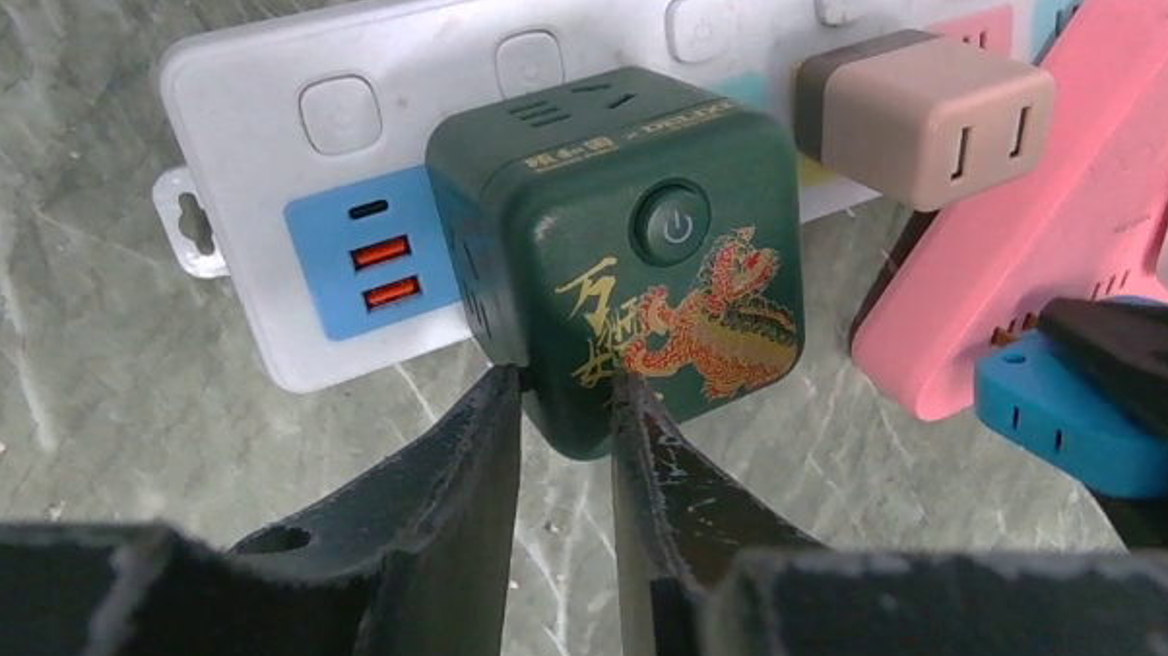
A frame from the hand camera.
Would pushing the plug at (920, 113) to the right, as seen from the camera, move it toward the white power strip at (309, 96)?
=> No.
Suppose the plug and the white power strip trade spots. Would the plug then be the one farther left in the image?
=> Yes.
